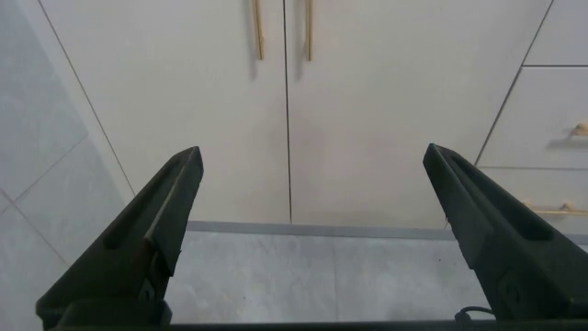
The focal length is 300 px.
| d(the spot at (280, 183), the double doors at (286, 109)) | 196 millimetres. |
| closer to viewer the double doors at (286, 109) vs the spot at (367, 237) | The double doors at (286, 109). |
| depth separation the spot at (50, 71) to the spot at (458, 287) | 233 millimetres. |
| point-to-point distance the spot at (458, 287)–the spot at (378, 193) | 338 millimetres. |
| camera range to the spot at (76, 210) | 621 millimetres. |
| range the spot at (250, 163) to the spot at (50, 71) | 413 millimetres. |
